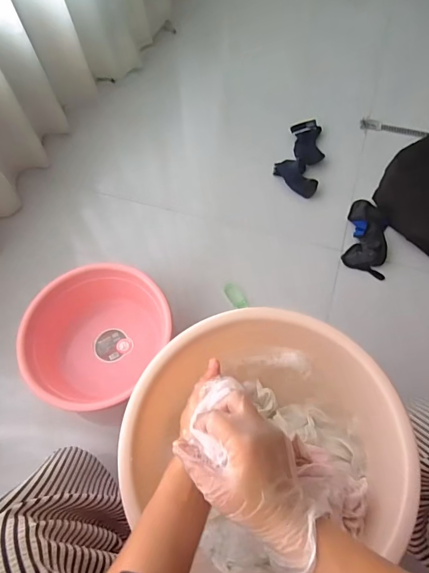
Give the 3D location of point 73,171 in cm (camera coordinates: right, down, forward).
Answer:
(-46.5, -37.8, 128.4)

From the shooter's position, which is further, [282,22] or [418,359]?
[282,22]

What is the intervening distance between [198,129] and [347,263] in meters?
1.307

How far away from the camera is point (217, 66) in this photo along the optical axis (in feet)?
5.864

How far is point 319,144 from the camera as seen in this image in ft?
3.649

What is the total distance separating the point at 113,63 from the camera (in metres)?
1.213

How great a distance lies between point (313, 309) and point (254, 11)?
55.13 inches

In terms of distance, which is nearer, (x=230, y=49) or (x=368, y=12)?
(x=368, y=12)

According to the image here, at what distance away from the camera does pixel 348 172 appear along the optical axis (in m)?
1.047

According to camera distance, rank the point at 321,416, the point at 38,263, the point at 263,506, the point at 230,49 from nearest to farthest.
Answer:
the point at 263,506
the point at 321,416
the point at 38,263
the point at 230,49

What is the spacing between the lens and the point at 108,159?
143.5 centimetres

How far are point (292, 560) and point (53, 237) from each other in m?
1.167

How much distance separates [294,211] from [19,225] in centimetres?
75.0

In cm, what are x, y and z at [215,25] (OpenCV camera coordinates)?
(0.5, -111.4, 166.2)

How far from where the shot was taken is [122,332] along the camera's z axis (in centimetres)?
88.0

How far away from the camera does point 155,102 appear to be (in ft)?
5.132

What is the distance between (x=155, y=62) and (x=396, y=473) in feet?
5.008

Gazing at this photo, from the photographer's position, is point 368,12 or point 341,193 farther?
point 368,12

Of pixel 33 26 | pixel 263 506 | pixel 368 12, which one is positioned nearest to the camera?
pixel 263 506

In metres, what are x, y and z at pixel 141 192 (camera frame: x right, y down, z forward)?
(-0.322, -0.414, 1.720)

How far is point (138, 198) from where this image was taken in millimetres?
1689

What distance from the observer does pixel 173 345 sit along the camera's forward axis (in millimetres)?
501

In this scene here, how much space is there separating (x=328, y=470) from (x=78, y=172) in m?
1.204
